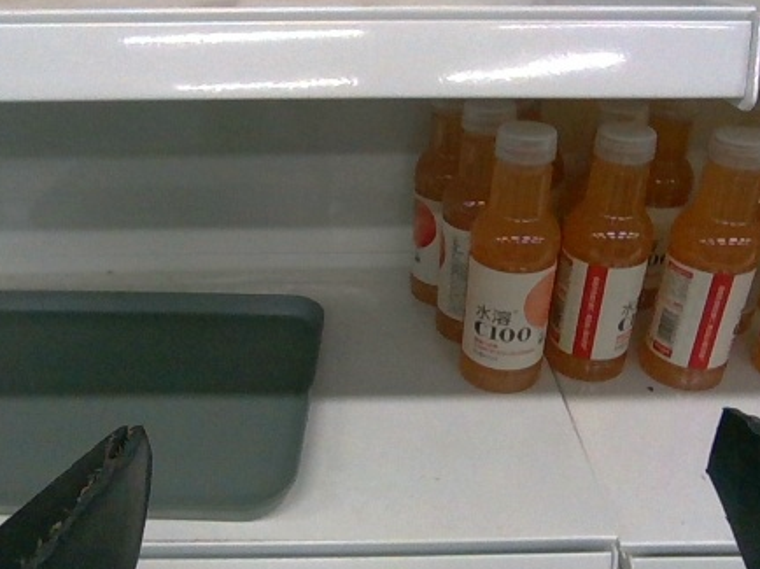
Input: Left or right of the gripper: the glossy white shelf board at (571,27)?
Output: right
Input: After going 12 centimeters forward, am I still short of the glossy white shelf board at (571,27)? Return a boolean.
Output: true
Input: Tool frame: the glossy white shelf board at (571,27)'s up/down offset from the tool axis in centimetres?
Output: 2.2 up
